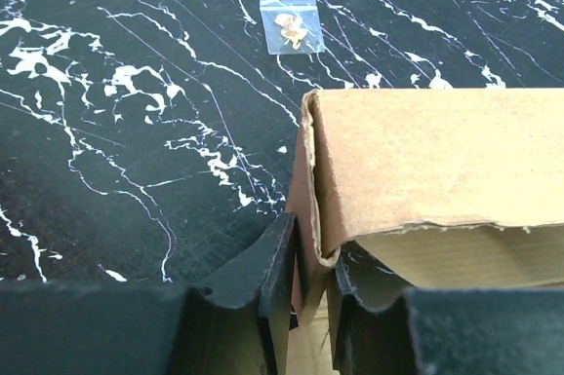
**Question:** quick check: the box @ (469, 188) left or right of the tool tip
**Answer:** Right

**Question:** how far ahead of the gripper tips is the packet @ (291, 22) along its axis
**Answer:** 0.168m

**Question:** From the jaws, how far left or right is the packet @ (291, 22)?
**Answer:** 0.015m left

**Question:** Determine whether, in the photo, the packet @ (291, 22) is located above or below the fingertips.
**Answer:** Above

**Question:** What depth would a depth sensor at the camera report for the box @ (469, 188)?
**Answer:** 0.100m

